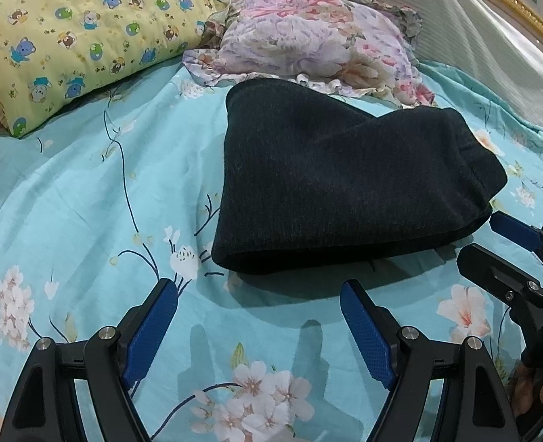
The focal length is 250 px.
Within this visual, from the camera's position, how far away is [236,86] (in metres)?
0.192

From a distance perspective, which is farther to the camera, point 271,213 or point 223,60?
point 223,60

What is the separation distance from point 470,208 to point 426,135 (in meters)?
0.068

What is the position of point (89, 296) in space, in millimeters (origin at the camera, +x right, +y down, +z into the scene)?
(-118, 50, 126)

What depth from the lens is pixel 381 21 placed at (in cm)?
33.8

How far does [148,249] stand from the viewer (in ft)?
0.518

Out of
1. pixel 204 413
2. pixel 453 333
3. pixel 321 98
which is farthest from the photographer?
pixel 321 98

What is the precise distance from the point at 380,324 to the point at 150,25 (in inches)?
17.94

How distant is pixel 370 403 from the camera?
104 mm

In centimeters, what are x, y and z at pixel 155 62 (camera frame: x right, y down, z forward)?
(-19.6, -27.3, 33.3)

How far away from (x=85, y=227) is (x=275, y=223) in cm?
14.6

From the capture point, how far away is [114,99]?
0.283m

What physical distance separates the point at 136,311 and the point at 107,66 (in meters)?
0.349

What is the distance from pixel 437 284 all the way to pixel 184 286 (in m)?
0.185

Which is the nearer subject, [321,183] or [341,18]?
[321,183]

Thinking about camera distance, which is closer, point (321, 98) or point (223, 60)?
point (321, 98)

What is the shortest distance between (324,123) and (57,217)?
0.237 metres

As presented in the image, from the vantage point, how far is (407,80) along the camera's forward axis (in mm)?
358

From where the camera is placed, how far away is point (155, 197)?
190 millimetres

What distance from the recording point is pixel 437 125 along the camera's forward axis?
0.562 feet

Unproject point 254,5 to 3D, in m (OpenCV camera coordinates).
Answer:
(-0.027, -0.424, 0.357)

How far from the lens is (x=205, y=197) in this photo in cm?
19.7

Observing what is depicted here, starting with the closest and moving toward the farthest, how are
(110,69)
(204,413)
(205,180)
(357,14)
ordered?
(204,413) → (205,180) → (110,69) → (357,14)
